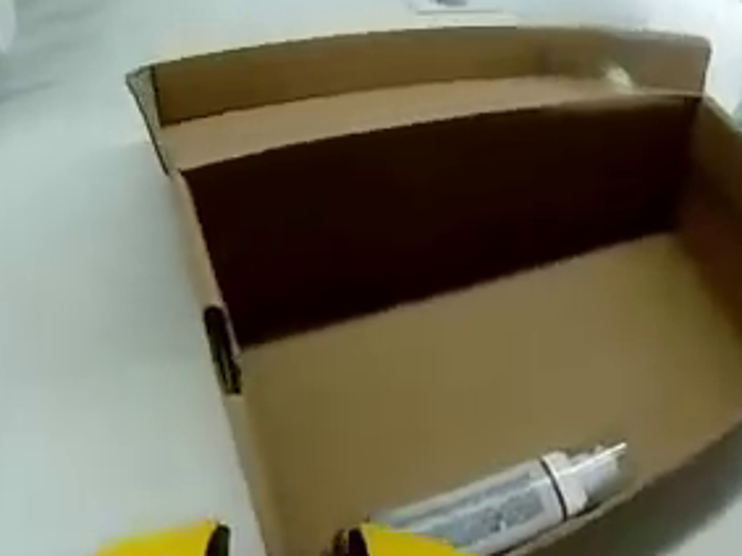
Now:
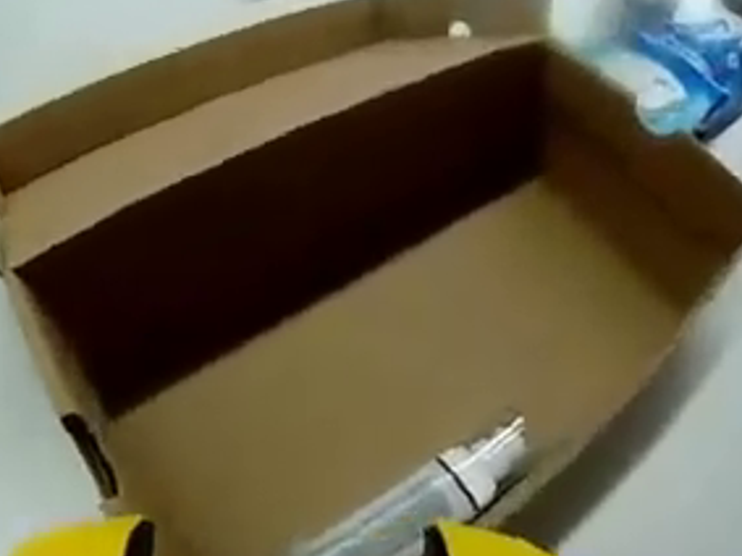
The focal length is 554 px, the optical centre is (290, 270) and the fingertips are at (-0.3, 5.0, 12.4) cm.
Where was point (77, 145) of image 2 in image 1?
[236, 101]
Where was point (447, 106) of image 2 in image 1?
[596, 142]
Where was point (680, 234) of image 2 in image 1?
out of view
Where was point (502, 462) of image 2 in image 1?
[595, 479]
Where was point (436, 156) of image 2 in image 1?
[583, 184]
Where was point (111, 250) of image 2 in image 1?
[268, 187]
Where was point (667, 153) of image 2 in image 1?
out of view
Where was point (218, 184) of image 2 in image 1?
[380, 153]
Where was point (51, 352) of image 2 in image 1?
[202, 251]
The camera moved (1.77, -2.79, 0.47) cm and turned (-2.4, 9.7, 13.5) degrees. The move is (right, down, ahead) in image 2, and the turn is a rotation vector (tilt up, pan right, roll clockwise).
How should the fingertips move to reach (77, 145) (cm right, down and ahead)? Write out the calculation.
Match in image 1: (236, 101)
Lens distortion: large, but it has little effect on this depth
Without the rotation = (236, 101) rotated by (2.4, -9.7, -13.5) degrees = (95, 98)
Parallax in y = 98 - 145 = -47 px
Pixels from centre = 98 - 270 = -172 px
Depth = (focal length * move down - pixels from centre * move ahead) / parallax = (554 * (-2.79) - (-172) * 0.47) / (-47) = (-1545.66 - (-80.84)) / (-47) = -1464.82 / (-47) = 31.2 cm
Right of the camera: about -13.0 cm
Down from the camera: about -7.6 cm
Offset = (right, down, depth) - fingertips = (-13.0, -7.6, 31.2) - (-0.3, 5.0, 12.4) = (-12.7, -12.6, 18.8) cm
Is that point where the fingertips would close? no
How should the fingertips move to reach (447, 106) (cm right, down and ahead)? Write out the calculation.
Match in image 1: (596, 142)
Lens distortion: too large to triangulate
Depth: about 25.3 cm
Right of the camera: about 7.6 cm
Down from the camera: about -8.0 cm
Offset = (right, down, depth) - fingertips = (7.6, -8.0, 25.3) - (-0.3, 5.0, 12.4) = (7.9, -13.0, 12.9) cm
Is that point where the fingertips would close? no
